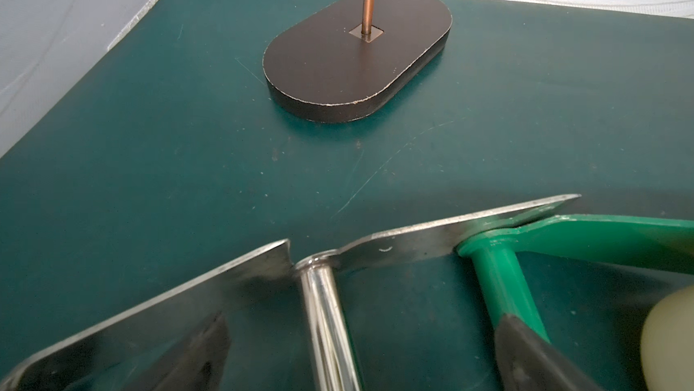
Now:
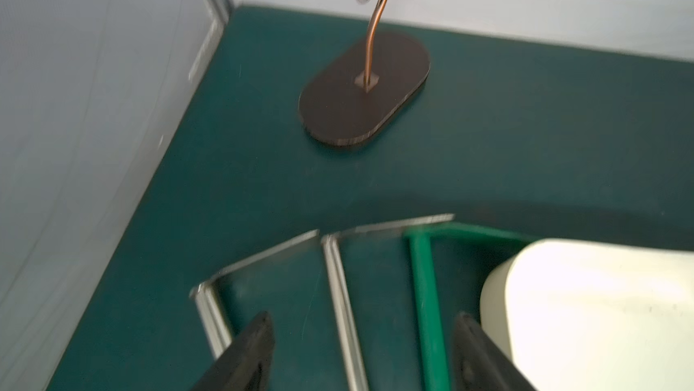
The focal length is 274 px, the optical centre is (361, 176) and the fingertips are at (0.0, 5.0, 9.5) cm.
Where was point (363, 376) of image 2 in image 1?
out of view
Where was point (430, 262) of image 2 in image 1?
[524, 291]
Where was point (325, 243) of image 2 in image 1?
[306, 271]
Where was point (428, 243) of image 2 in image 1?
[515, 259]
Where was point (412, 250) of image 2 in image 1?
[483, 274]
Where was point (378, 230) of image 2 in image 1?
[422, 232]
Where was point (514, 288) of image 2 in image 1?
out of view
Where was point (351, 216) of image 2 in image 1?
[352, 226]
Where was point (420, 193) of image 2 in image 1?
[468, 183]
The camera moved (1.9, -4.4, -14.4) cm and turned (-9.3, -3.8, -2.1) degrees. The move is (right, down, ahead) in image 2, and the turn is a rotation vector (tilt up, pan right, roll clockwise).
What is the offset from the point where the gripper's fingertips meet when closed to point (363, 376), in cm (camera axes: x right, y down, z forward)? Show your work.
In image 1: out of view, so can't triangulate
Estimated depth ≈ 24.1 cm
Right of the camera ≈ 0.2 cm
Down from the camera ≈ 16.6 cm
From the fingertips = (right, down, depth) - fingertips = (0.2, 16.6, 24.1) - (0.0, 5.0, 9.5) = (0.2, 11.6, 14.6) cm
Between the fingers? no
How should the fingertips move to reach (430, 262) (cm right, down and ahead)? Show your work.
In image 1: (524, 291)
Lens distortion: small
Corrected for the turn = (524, 291) rotated by (9.3, 3.8, 2.1) degrees = (536, 251)
Shift in x = 536 - 430 = 106 px
Pixels from centre = 536 - 361 = 175 px
Depth = (focal length × move right - pixels from centre × move ahead) / shift = (274 × 1.9 - 175 × (-14.4)) / 106 = (520.6 - (-2520)) / 106 = 3040.6 / 106 = 28.7 cm
Right of the camera ≈ 7.2 cm
Down from the camera ≈ 8.4 cm
From the fingertips = (right, down, depth) - fingertips = (7.2, 8.4, 28.7) - (0.0, 5.0, 9.5) = (7.2, 3.4, 19.2) cm
Between the fingers? no
